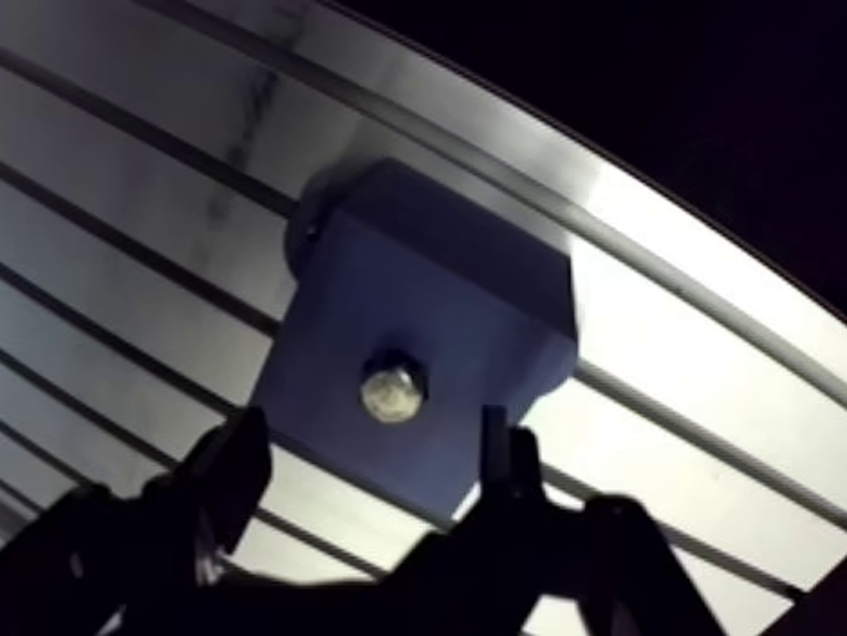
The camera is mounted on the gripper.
how far away is the dark blue block from the camera in this shot
Use cm. Round it. 18 cm
how wide the dark blue block is? Use cm. Round it. 7 cm
